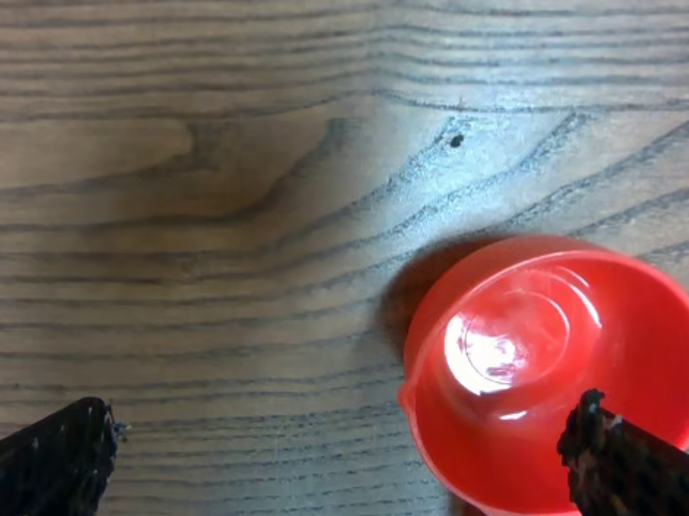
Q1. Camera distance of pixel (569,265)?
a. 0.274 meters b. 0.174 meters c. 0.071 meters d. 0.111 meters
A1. d

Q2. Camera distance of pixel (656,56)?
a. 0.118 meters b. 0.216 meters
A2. a

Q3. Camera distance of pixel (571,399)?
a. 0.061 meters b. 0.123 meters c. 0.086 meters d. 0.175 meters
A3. b

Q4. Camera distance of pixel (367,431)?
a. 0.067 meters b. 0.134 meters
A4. b

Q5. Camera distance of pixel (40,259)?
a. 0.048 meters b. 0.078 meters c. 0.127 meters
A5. c

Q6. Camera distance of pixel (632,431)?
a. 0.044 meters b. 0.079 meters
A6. b

